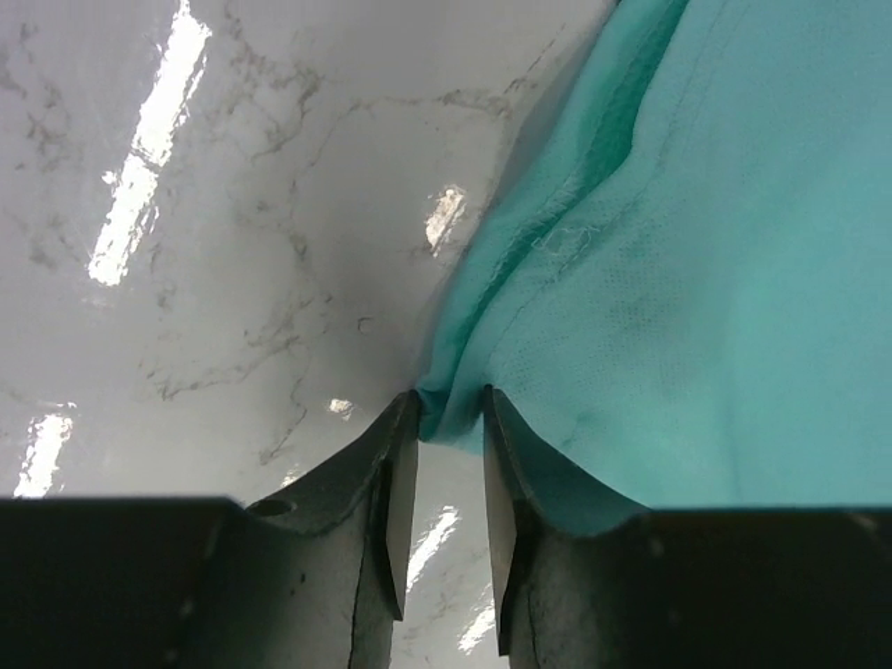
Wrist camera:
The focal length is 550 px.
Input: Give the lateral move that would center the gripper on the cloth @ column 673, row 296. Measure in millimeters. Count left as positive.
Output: -64
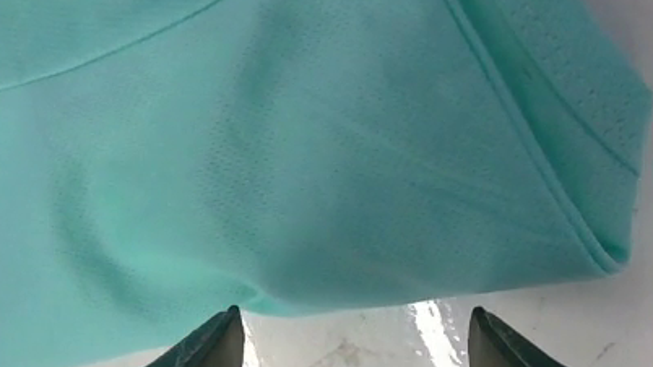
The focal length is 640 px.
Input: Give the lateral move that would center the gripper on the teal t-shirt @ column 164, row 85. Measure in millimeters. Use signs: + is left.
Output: 49
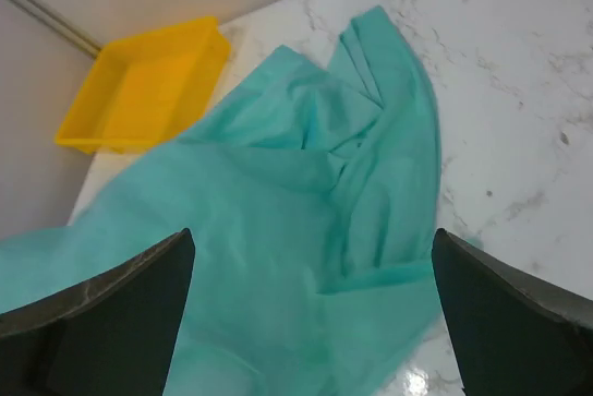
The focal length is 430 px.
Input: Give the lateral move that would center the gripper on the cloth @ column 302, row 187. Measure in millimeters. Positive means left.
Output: 11
